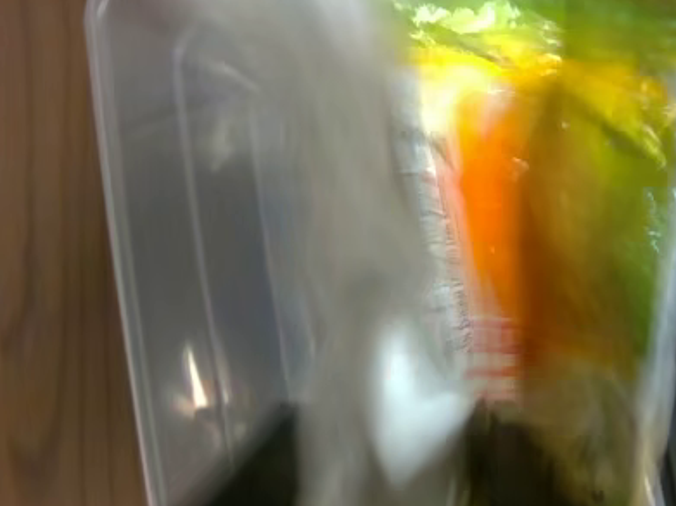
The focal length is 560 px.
> So how far away from us is the spot at <30, 496> in this picture?
[1] 328 millimetres
[2] 154 millimetres
[3] 225 millimetres
[1]
> What distance is the spot at <291, 456> from the camera at?
[1] 74 millimetres
[2] 35 millimetres
[1]
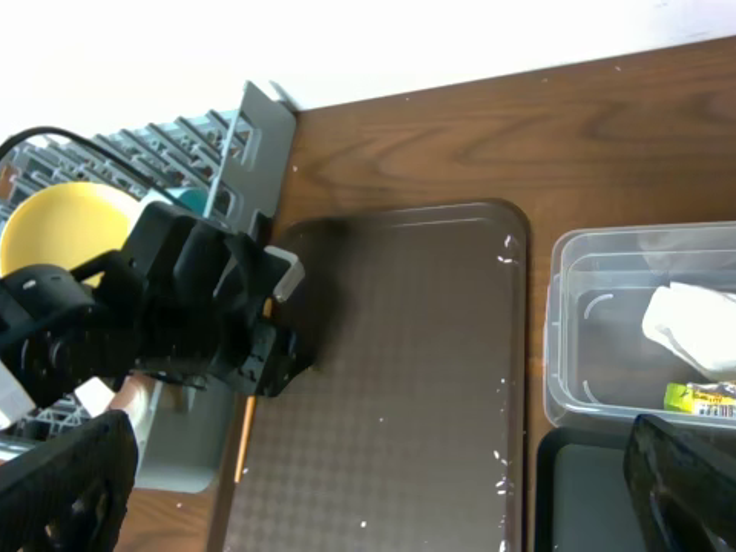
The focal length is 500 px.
> So how far away from us is the spot at <465, 483> in this picture?
[1] 835 millimetres
[2] 421 millimetres
[2]
> What distance is the spot at <100, 519> from the camera at?
[1] 43 millimetres
[2] 30 millimetres
[3] 86 millimetres
[4] 61 millimetres
[3]
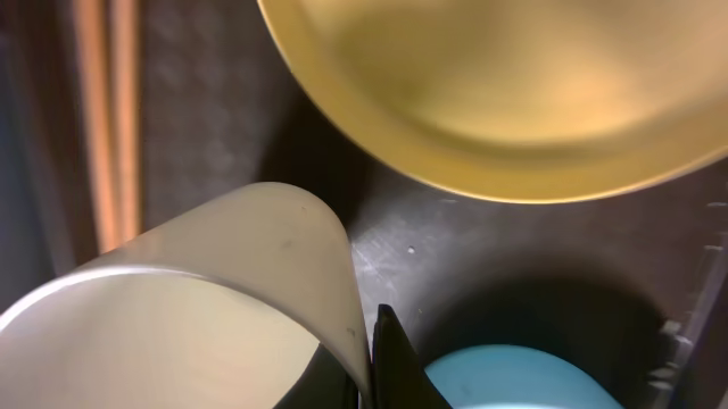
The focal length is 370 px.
> So how far away from us is the spot at <491, 385> in this picture?
[1] 140 millimetres
[2] 220 millimetres
[1]
> What distance is the spot at <157, 125> from the camera at?
[1] 160 millimetres
[2] 318 millimetres
[1]
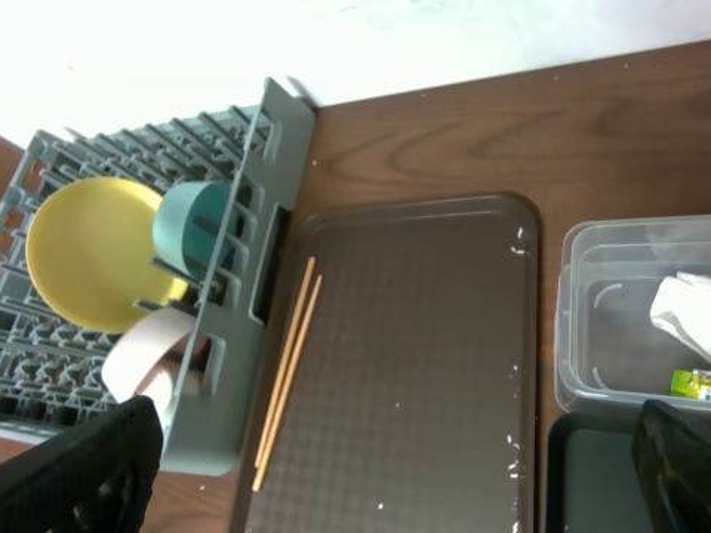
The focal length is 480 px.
> So how far away from us is the spot at <436, 400> in this picture?
[1] 314 millimetres
[2] 216 millimetres
[3] 455 millimetres
[4] 661 millimetres
[3]
> What distance is the spot at <582, 218> from the camera at?
[1] 230 millimetres
[2] 1826 millimetres
[3] 915 millimetres
[4] 458 millimetres
[4]
